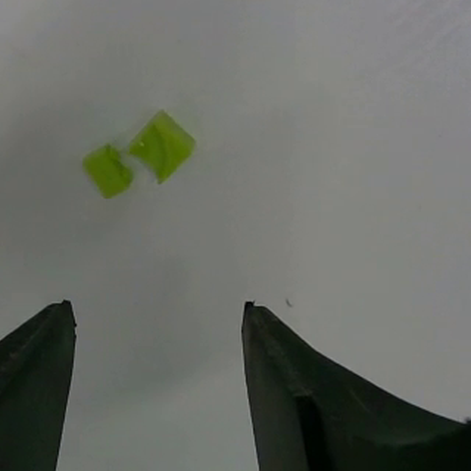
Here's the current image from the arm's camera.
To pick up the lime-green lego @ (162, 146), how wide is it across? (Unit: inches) Approximately 0.7 in
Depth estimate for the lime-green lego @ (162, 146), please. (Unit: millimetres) Approximately 194 mm
